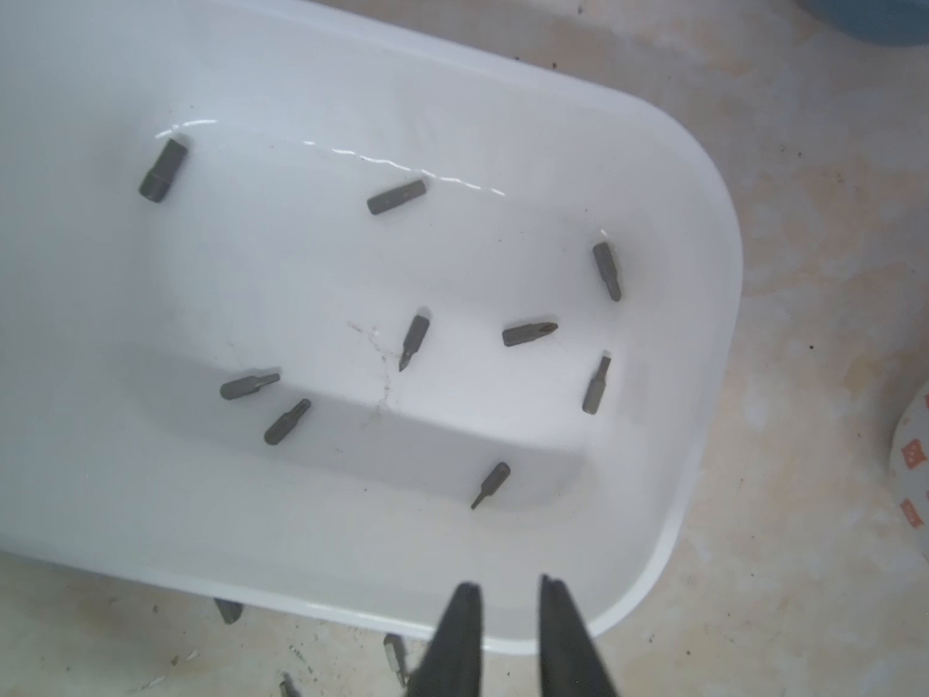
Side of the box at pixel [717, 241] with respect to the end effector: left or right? Right
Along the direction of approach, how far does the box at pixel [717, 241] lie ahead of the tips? 2.5 inches
